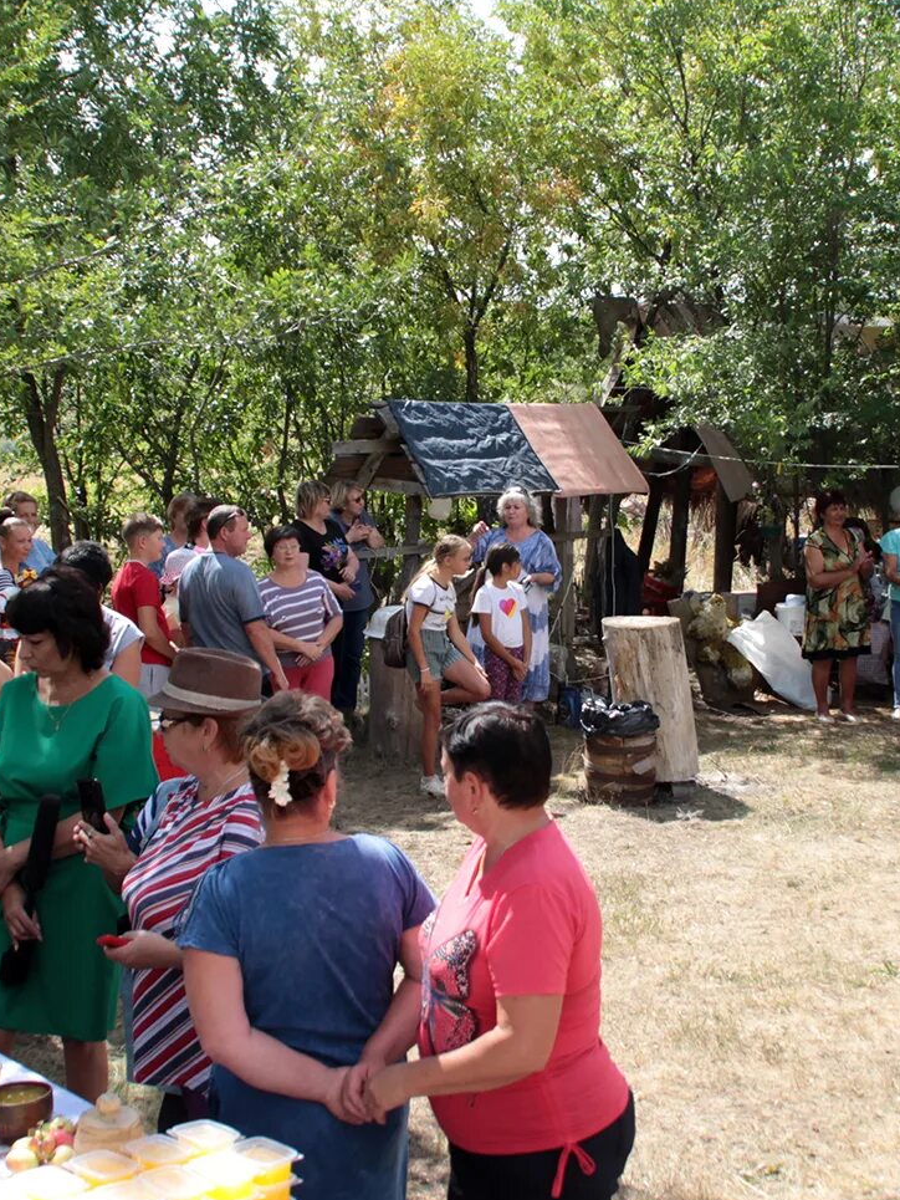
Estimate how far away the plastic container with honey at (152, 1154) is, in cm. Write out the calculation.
Edge pixels: (118, 1150), (197, 1155)
Actual size ≈ 13.5 cm
Apparent size = sqrt((197 - 118)^2 + (1155 - 1150)^2) = 79 px
Focal length ≈ 1570 px
Distance from the camera = focal length * actual size / apparent size = 1570 * 13.5 / 79 = 268.3 cm
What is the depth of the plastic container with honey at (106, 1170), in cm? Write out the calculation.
Edge pixels: (71, 1173), (136, 1160)
Actual size ≈ 11.1 cm
Apparent size = sqrt((136 - 71)^2 + (1173 - 1160)^2) = 66 px
Distance from the camera = focal length * actual size / apparent size = 1570 * 11.1 / 66 = 264.0 cm
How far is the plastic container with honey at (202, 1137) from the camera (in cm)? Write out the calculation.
Edge pixels: (164, 1134), (240, 1139)
Actual size ≈ 13.4 cm
Apparent size = sqrt((240 - 164)^2 + (1139 - 1134)^2) = 76 px
Distance from the camera = focal length * actual size / apparent size = 1570 * 13.4 / 76 = 276.8 cm
